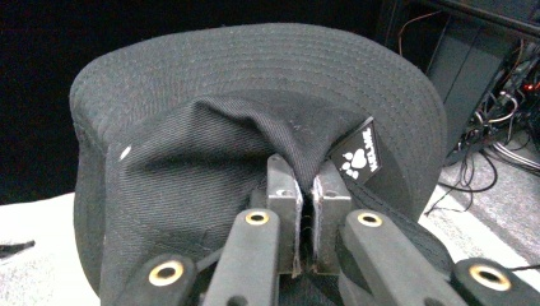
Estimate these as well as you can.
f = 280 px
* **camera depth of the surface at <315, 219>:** 0.08 m.
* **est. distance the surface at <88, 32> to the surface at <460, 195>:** 1.63 m.
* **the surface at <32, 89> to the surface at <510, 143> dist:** 2.17 m.
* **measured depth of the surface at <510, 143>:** 1.51 m.
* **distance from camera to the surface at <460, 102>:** 1.18 m.
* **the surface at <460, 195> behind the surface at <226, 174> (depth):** 1.20 m.
